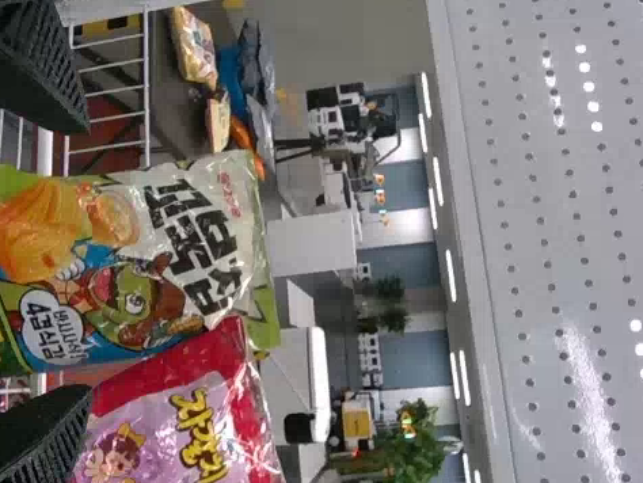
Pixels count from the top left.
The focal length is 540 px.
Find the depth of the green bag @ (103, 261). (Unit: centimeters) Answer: 35.7 centimetres
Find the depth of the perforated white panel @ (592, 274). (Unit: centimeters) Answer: 38.0 centimetres
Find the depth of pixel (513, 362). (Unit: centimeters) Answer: 37.4 centimetres
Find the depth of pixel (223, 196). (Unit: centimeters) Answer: 41.5 centimetres
